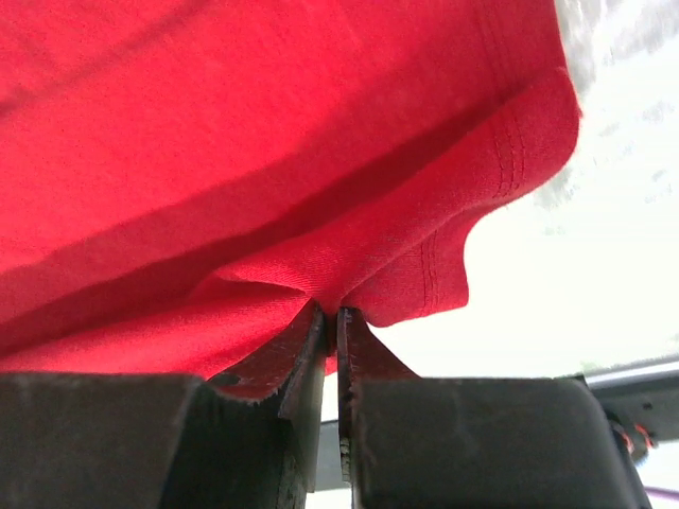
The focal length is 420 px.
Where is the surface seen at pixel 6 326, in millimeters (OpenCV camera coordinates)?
(-210, 45, 254)

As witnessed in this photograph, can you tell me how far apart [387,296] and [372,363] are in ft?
0.31

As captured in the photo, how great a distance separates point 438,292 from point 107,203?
0.566ft

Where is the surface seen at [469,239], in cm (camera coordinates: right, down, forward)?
(6.1, -0.7, 21.1)

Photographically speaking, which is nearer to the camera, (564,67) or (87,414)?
(87,414)

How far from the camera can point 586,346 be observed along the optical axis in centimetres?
25.3

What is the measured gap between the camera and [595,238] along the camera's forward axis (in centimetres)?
20.2

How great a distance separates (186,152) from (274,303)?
0.08 meters

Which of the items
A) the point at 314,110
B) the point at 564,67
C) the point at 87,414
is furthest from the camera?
the point at 314,110

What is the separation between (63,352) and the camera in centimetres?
24.7

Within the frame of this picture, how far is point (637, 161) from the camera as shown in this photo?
175 mm

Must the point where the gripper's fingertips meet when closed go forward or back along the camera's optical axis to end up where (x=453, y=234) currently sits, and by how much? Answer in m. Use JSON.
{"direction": "forward", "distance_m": 0.033}

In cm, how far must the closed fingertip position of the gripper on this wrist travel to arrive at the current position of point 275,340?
5.2

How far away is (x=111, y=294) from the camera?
0.785ft

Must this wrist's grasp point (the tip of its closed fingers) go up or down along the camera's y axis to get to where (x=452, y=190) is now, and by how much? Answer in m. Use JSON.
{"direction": "up", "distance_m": 0.042}

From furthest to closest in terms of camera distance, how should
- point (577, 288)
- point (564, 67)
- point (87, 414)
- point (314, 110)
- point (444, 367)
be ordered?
point (444, 367), point (577, 288), point (314, 110), point (564, 67), point (87, 414)

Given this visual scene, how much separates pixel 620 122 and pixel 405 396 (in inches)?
7.12

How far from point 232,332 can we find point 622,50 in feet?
0.67

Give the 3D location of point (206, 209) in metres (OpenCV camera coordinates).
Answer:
(-0.071, -0.021, 0.208)

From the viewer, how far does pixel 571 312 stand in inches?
9.30

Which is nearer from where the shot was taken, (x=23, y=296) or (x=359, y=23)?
(x=359, y=23)

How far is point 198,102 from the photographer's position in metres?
0.18

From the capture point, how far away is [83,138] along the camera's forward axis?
19.3cm

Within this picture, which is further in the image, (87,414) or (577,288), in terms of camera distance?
(577,288)

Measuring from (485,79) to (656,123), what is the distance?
2.84 inches

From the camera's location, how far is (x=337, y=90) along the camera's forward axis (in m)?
0.17

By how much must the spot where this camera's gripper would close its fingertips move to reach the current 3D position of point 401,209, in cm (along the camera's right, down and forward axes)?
(2.6, -3.5, 1.0)
